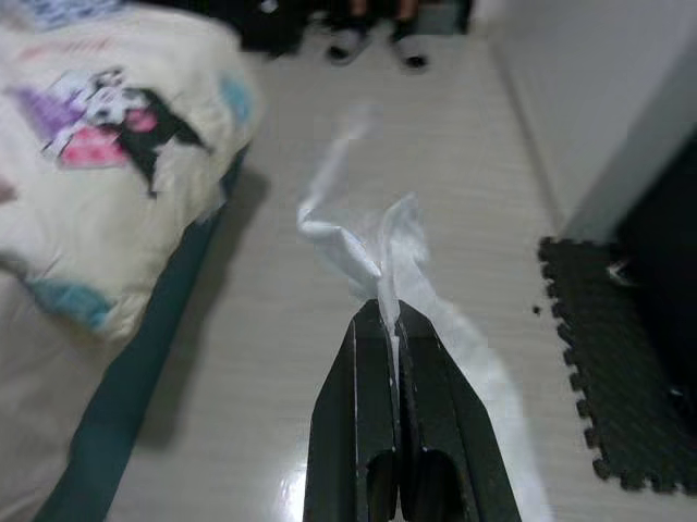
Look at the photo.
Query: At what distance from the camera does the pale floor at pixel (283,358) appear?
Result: approximately 907 mm
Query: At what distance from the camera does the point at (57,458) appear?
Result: approximately 529 mm
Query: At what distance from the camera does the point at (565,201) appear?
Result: approximately 1094 mm
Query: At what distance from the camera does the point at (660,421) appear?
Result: approximately 839 mm
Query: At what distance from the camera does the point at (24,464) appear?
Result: approximately 483 mm
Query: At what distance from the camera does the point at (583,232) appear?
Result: approximately 1079 mm
